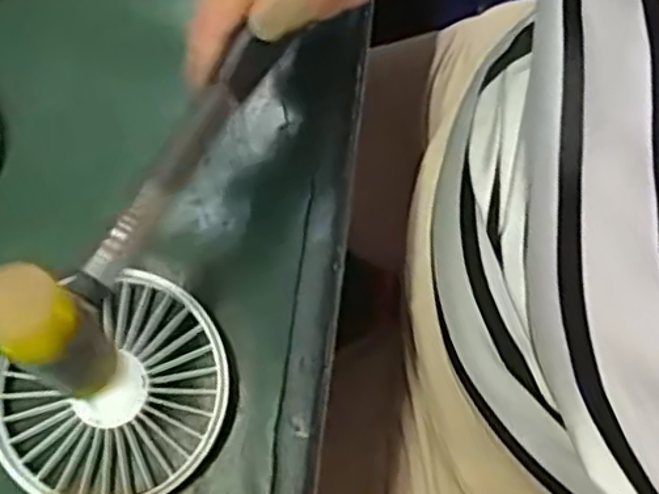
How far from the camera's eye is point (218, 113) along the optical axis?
10.70 inches

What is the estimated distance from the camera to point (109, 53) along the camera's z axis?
34.8 cm

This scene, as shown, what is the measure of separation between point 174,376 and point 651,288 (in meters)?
0.174

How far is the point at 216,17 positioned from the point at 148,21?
90 millimetres

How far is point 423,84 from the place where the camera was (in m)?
0.533

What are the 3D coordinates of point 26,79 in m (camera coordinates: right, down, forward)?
(-0.127, -0.070, 0.342)

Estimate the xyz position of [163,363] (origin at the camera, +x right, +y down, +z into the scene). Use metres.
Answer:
(-0.063, 0.045, 0.307)

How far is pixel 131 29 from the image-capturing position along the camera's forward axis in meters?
0.353

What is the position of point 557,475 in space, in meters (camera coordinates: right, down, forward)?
(0.103, 0.103, 0.360)

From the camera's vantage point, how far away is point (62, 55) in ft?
1.137

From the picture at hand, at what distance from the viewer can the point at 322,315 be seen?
321 millimetres

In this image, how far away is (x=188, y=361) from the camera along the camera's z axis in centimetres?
30.8

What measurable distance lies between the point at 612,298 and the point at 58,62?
0.801ft

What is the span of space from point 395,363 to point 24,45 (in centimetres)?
31.3

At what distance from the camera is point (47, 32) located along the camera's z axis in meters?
0.350

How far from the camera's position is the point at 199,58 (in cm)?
28.3
